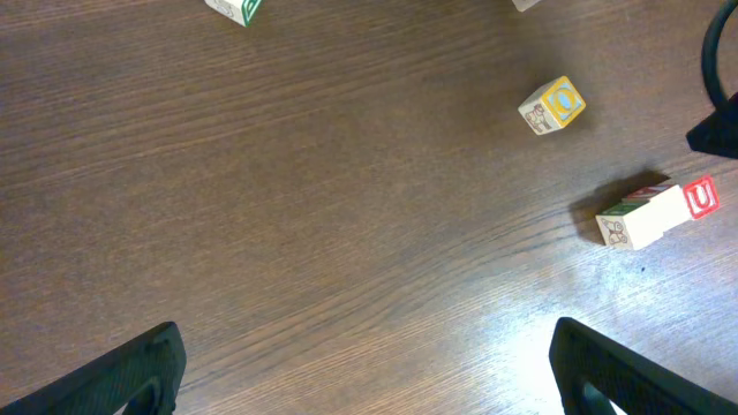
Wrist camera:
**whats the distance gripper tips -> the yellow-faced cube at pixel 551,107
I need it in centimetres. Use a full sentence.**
Measured at the fingertips, my distance to the yellow-faced cube at pixel 551,107 is 26.0 centimetres.

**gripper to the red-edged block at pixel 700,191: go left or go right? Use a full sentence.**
Measured against the claw, the red-edged block at pixel 700,191 lies right.

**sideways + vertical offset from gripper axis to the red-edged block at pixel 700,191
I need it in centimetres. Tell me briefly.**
Go 27.6 centimetres to the right and 5.2 centimetres down.

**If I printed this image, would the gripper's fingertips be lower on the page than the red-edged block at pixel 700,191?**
Yes.

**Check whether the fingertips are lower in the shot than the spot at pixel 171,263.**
Yes.

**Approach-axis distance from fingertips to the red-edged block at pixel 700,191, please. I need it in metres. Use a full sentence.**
The approach depth from the fingertips to the red-edged block at pixel 700,191 is about 0.214 metres.

